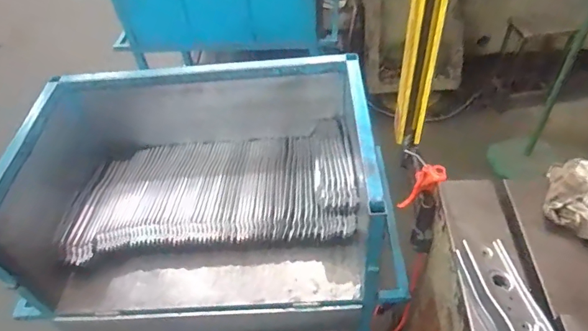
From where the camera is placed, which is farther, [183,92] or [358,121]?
[183,92]

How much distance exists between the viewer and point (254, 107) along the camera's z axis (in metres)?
1.54

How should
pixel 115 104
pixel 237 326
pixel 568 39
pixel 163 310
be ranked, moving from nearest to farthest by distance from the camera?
pixel 163 310 → pixel 115 104 → pixel 237 326 → pixel 568 39

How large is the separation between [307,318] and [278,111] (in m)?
0.83

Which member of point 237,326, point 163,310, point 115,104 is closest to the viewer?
point 163,310

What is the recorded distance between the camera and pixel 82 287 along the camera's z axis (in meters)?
1.31

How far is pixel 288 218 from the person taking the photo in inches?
51.33

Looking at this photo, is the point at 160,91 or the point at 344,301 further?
the point at 160,91

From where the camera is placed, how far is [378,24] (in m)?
2.69

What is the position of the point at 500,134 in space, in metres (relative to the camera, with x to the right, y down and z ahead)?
(1.219, -0.181, 2.548)

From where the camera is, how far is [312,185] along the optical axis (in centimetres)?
135.9

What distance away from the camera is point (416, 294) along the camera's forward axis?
4.021 feet

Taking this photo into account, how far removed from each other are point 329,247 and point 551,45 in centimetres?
197.7

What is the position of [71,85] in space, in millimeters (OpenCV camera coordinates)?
(-697, -247, 1378)

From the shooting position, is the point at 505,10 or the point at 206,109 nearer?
the point at 206,109

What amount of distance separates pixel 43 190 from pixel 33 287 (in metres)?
0.30

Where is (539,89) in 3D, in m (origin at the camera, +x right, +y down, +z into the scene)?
(1.461, -0.444, 2.577)

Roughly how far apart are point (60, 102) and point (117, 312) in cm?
66.5

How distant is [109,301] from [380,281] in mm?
817

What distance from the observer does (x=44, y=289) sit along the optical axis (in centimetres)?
134.3

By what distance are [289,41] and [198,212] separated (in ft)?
4.10

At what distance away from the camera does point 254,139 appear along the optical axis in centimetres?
161.3

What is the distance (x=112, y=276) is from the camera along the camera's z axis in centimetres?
130.8
